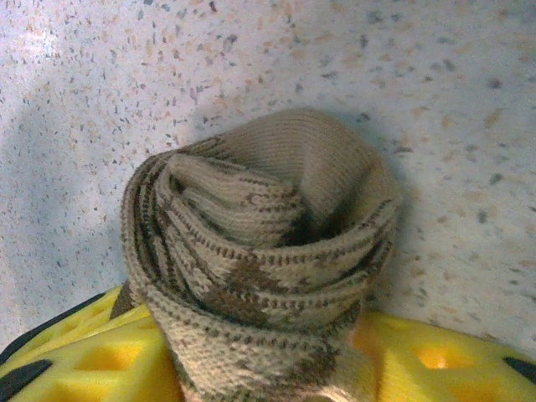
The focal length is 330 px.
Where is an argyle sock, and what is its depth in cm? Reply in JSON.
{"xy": [259, 250], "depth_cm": 6.7}
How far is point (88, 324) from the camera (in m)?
0.109
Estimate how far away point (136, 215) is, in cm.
8.5
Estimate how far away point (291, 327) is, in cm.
6.5
